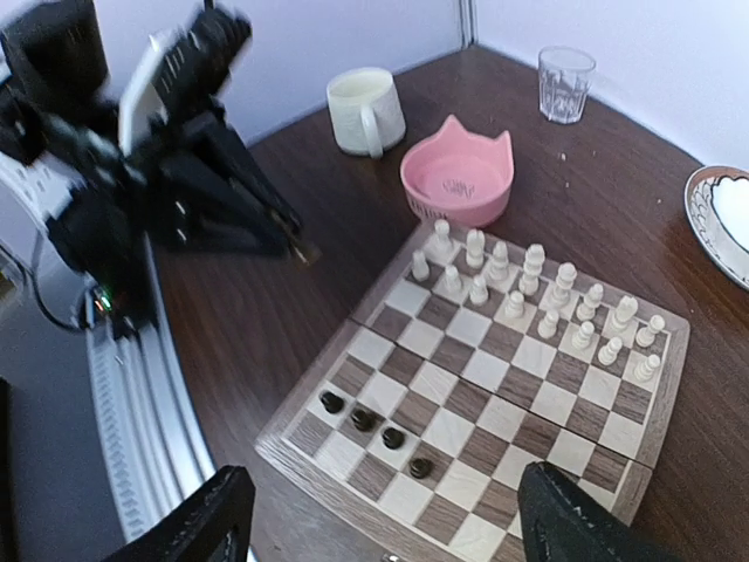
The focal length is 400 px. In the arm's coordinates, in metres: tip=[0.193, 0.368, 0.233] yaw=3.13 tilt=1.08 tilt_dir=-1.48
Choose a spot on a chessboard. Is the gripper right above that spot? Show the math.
Chessboard: pixel (480, 397)
Where the gripper would land: (436, 520)
Error right in the image ≈ 0.039 m
Error up in the image ≈ 0.091 m
Image right, in the arm's axes = (cos(yaw), sin(yaw)) = (cos(3.13), sin(3.13)) = (-1.000, 0.012)
Image up, in the arm's axes = (-sin(yaw), cos(yaw)) = (-0.012, -1.000)
Move = error right × image right + error up × image up = 0.039 × (-1.000, 0.012) + 0.091 × (-0.012, -1.000) = (-0.040, -0.091) m
Goal = tip + move = (0.193, 0.368) + (-0.040, -0.091) = (0.153, 0.277) m
Length of the move = √((-0.040)² + (-0.091)²) = 0.099 m
Lined up (within 0.02 m)? 0.099 ≥ 0.02, so no
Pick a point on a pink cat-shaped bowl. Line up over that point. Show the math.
Pink cat-shaped bowl: pixel (457, 175)
Where the gripper would land: (436, 520)
Error right in the image ≈ 0.054 m
Error up in the image ≈ 0.366 m
Image right, in the arm's axes = (cos(yaw), sin(yaw)) = (cos(3.13), sin(3.13)) = (-1.000, 0.012)
Image up, in the arm's axes = (-sin(yaw), cos(yaw)) = (-0.012, -1.000)
Move = error right × image right + error up × image up = 0.054 × (-1.000, 0.012) + 0.366 × (-0.012, -1.000) = (-0.058, -0.365) m
Goal = tip + move = (0.193, 0.368) + (-0.058, -0.365) = (0.135, 0.003) m
Length of the move = √((-0.058)² + (-0.365)²) = 0.370 m
Lined up already (within 0.02 m)? 0.370 ≥ 0.02, so no
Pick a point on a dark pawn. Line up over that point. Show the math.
Dark pawn: pixel (334, 403)
Where the gripper would land: (436, 520)
Error right in the image ≈ -0.073 m
Error up in the image ≈ 0.091 m
Image right, in the arm's axes = (cos(yaw), sin(yaw)) = (cos(3.13), sin(3.13)) = (-1.000, 0.012)
Image up, in the arm's axes = (-sin(yaw), cos(yaw)) = (-0.012, -1.000)
Move = error right × image right + error up × image up = -0.073 × (-1.000, 0.012) + 0.091 × (-0.012, -1.000) = (0.072, -0.092) m
Goal = tip + move = (0.193, 0.368) + (0.072, -0.092) = (0.265, 0.276) m
Length of the move = √(0.072² + (-0.092)²) = 0.117 m
Lined up already (within 0.02 m)? 0.117 ≥ 0.02, so no
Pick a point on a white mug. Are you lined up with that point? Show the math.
White mug: pixel (368, 120)
Where the gripper would land: (436, 520)
Error right in the image ≈ -0.042 m
Error up in the image ≈ 0.417 m
Image right, in the arm's axes = (cos(yaw), sin(yaw)) = (cos(3.13), sin(3.13)) = (-1.000, 0.012)
Image up, in the arm's axes = (-sin(yaw), cos(yaw)) = (-0.012, -1.000)
Move = error right × image right + error up × image up = -0.042 × (-1.000, 0.012) + 0.417 × (-0.012, -1.000) = (0.037, -0.418) m
Goal = tip + move = (0.193, 0.368) + (0.037, -0.418) = (0.230, -0.050) m
Length of the move = √(0.037² + (-0.418)²) = 0.420 m
Lined up (within 0.02 m)? 0.420 ≥ 0.02, so no
